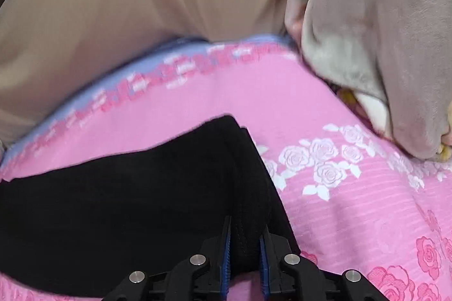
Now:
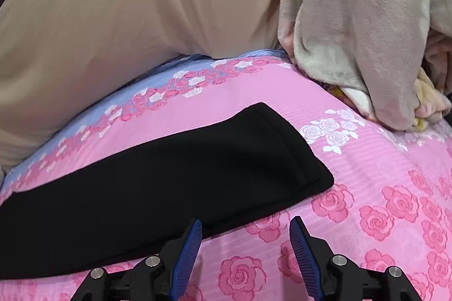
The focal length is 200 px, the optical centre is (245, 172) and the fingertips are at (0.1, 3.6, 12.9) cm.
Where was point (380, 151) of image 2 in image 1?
[385, 204]
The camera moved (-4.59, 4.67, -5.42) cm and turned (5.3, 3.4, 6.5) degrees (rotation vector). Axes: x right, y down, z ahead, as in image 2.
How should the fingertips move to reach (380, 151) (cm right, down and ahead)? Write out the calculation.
Same point in image 1: (385, 204)
Lens distortion: too large to triangulate
Estimated depth: about 18.4 cm
Right of the camera: about 15.0 cm
Down from the camera: about -2.4 cm
Offset = (right, down, depth) - fingertips = (15.0, -2.4, 18.4) - (0.1, 3.6, 12.9) = (14.9, -6.0, 5.5) cm
Would closing now pinch that exact spot? no
